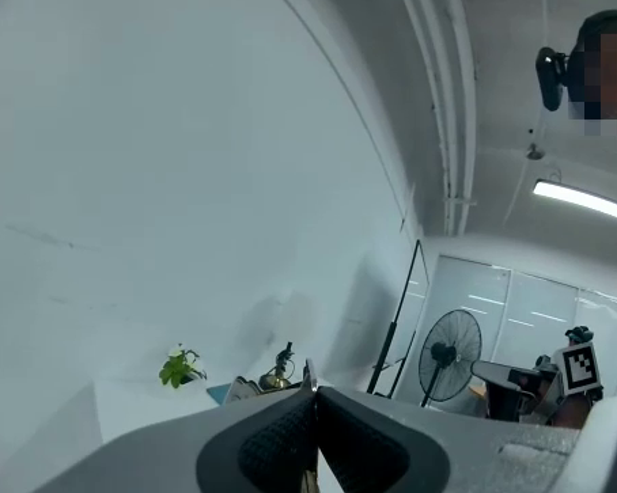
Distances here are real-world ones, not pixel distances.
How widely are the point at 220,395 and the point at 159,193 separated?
0.57 m

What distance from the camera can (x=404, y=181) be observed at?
1.88m

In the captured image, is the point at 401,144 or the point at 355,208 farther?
the point at 401,144

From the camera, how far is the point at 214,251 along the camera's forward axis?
1.868ft

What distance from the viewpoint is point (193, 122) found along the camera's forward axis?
47.8 cm

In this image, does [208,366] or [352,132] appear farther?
[352,132]

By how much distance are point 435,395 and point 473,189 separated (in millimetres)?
3104

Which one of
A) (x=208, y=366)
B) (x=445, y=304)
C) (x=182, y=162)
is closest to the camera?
(x=182, y=162)

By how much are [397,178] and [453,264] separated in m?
1.85

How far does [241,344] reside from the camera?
658 millimetres

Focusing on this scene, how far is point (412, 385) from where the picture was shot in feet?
7.41

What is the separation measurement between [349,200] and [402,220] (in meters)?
1.11

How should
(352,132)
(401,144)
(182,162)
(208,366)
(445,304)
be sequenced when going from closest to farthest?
(182,162) < (208,366) < (352,132) < (401,144) < (445,304)

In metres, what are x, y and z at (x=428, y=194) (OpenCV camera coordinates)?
(1.853, -0.858, 2.928)

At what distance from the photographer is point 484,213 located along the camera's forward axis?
2.62 metres

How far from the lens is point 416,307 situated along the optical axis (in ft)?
5.82

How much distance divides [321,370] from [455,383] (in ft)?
3.87

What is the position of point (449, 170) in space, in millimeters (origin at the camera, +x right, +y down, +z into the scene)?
(1392, -815, 1800)

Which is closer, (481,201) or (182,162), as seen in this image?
(182,162)

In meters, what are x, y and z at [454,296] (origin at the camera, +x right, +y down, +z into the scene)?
(2.084, 0.657, 2.463)

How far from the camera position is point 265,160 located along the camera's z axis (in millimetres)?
674

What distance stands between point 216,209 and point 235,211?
6.2 centimetres

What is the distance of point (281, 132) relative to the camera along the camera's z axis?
0.71 meters
